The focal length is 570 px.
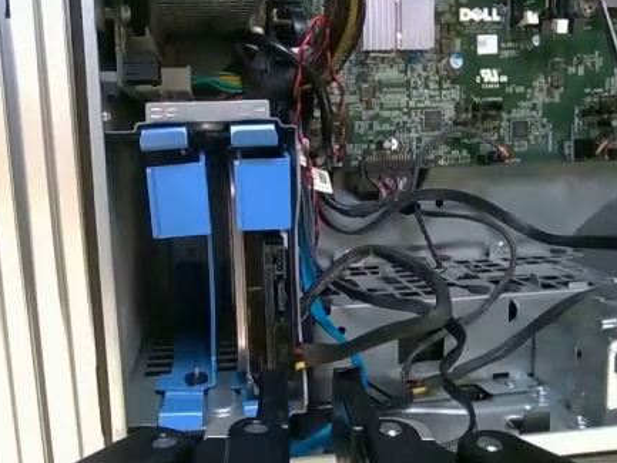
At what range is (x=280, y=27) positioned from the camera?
0.317 metres

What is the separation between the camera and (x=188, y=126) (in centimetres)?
19.9

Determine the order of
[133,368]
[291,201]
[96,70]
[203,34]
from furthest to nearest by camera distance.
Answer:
1. [203,34]
2. [133,368]
3. [291,201]
4. [96,70]

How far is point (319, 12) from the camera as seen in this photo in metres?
0.327

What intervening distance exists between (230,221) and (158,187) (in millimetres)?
33

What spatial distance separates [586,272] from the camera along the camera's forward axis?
327mm

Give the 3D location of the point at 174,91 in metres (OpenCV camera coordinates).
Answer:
(-0.059, -0.061, 0.242)

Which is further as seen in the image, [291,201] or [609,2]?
[609,2]

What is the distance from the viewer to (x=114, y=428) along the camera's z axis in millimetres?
194

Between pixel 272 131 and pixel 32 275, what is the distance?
0.718ft

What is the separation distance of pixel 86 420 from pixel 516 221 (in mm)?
305

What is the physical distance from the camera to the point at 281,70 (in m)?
0.281

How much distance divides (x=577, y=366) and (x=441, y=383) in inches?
2.37

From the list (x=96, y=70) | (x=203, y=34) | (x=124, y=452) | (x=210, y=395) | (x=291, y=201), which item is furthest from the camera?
(x=203, y=34)

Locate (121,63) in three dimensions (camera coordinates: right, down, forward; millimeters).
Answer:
(-69, -62, 203)

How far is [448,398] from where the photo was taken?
10.72 inches

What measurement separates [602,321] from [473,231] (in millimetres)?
149

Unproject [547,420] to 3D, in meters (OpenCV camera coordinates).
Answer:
(0.095, 0.076, 0.234)

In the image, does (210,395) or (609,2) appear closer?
(210,395)

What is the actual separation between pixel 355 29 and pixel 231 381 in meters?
0.176

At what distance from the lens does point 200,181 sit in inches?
7.85

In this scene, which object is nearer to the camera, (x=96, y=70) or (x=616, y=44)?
(x=96, y=70)

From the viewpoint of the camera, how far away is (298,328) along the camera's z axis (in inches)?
8.58
